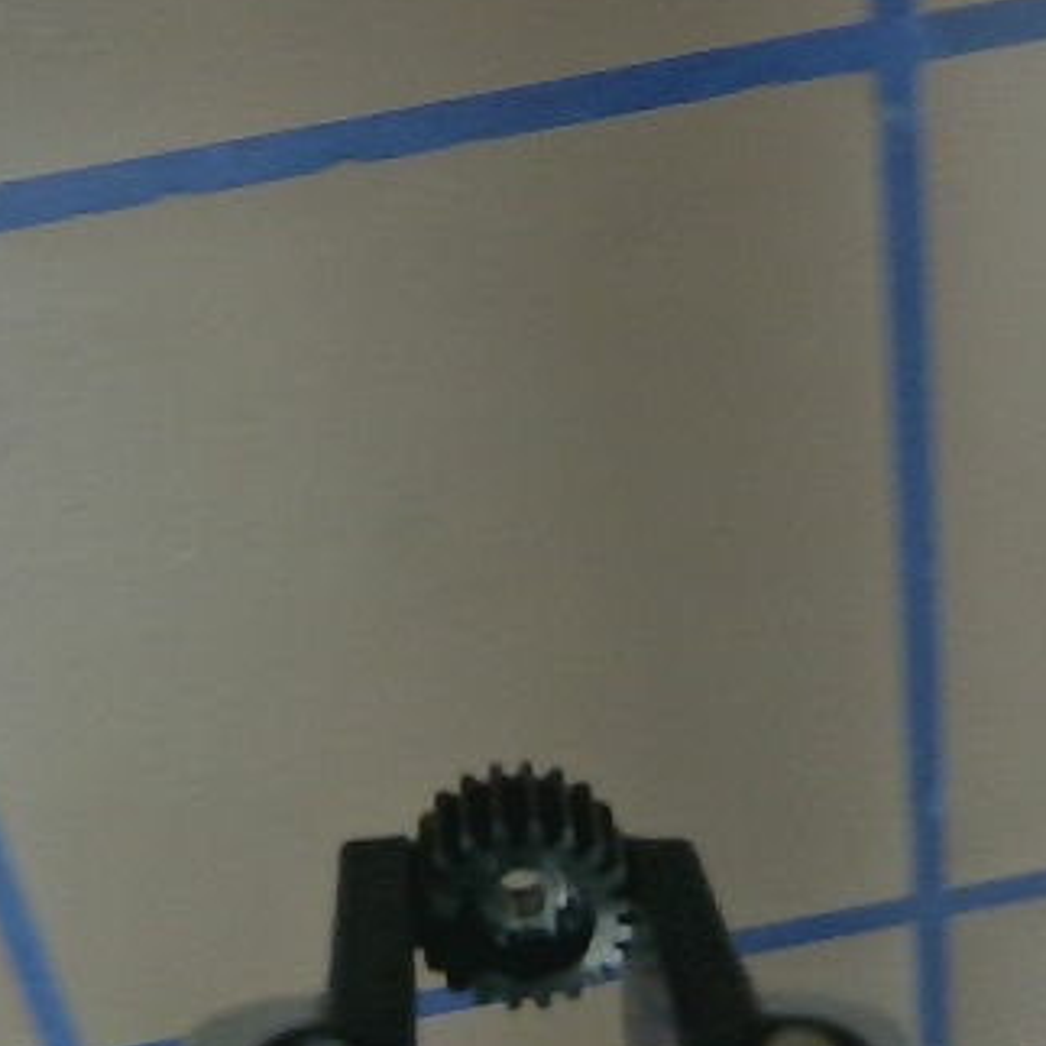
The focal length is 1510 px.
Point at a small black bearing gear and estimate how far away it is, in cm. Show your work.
Position in the image: (561, 908)
Edges: (518, 769), (527, 999)
Apparent span = √((527 - 518)² + (999 - 769)²) = 230 px
Real span ≈ 2.0 cm
Distance = focal length × real span / apparent span = 1510 × 2.0 / 230 = 13.1 cm
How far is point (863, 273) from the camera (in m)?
0.33
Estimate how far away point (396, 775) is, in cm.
37.8
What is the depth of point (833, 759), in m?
0.39
